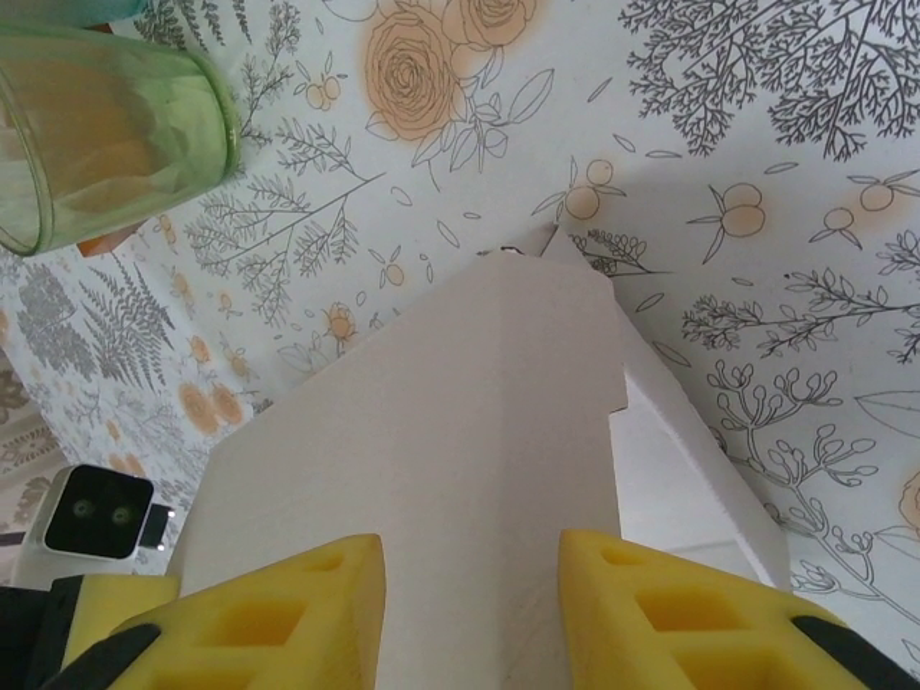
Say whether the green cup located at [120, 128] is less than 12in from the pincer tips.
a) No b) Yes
b)
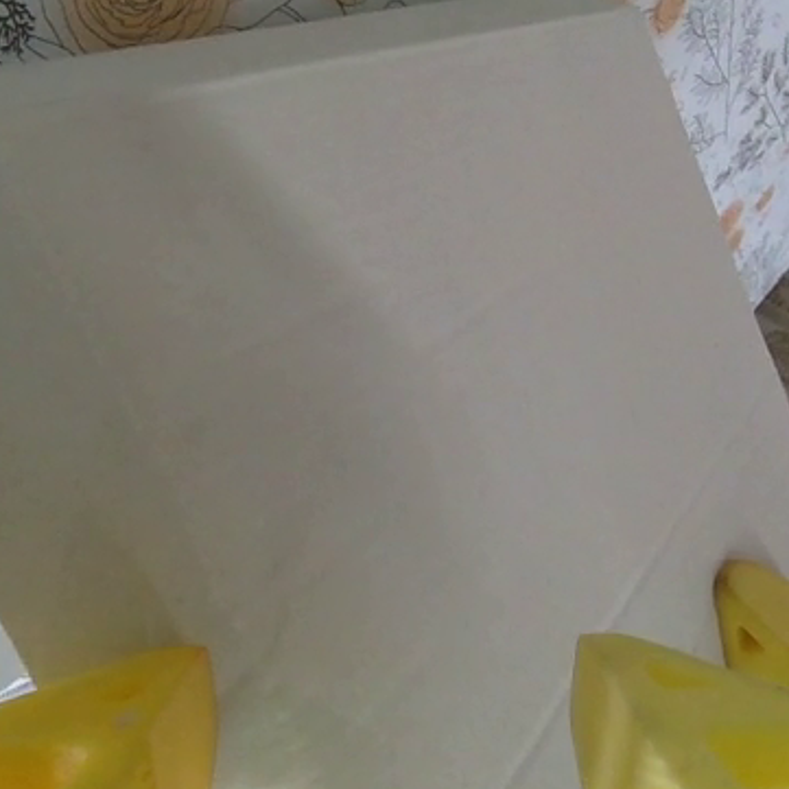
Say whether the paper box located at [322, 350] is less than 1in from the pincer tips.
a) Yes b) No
b)
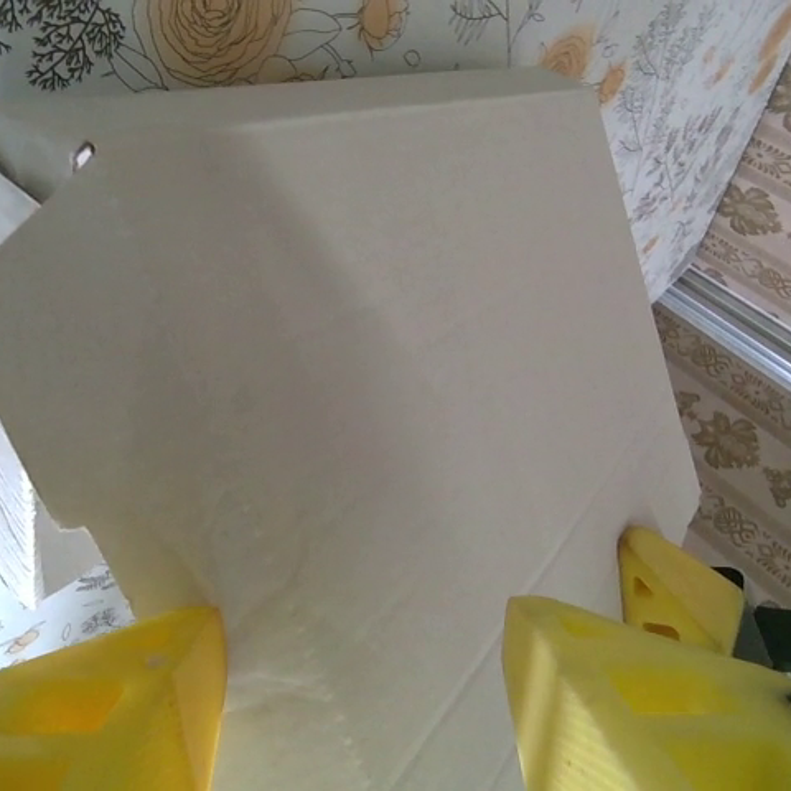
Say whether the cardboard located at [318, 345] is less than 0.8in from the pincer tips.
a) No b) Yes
a)
